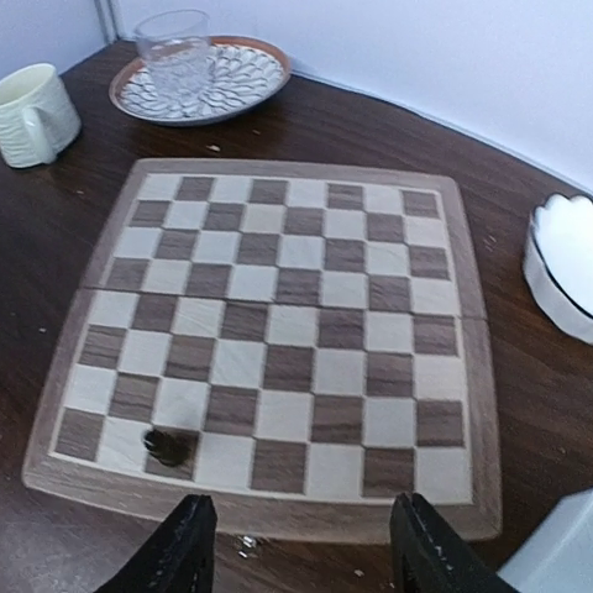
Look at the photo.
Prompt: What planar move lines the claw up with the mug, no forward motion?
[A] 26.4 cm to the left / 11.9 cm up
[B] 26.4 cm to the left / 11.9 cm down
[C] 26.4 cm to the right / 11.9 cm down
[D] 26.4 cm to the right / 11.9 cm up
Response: [A]

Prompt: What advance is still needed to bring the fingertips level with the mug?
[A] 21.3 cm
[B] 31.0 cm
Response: [B]

